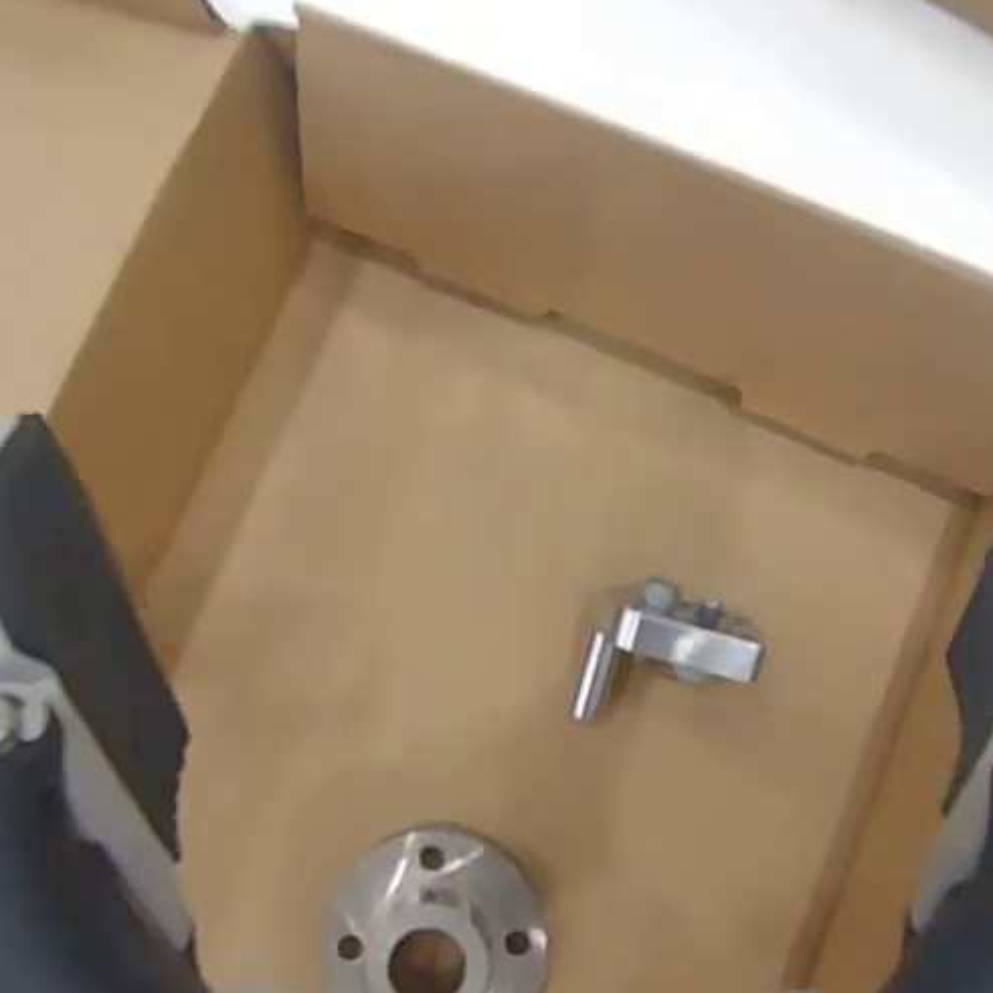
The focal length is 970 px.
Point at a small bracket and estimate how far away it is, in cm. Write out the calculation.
Location: (676, 644)
Endpoints: (584, 660), (743, 622)
Span in the image = √((743 − 584)² + (660 − 622)²) = 163 px
Real span ≈ 4.2 cm
Distance = focal length × real span / span in the image = 970 × 4.2 / 163 = 25.0 cm
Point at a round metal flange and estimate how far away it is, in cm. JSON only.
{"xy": [439, 943], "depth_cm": 24.7}
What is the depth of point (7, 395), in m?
0.20
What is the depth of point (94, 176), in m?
0.21
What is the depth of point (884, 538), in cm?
26.1
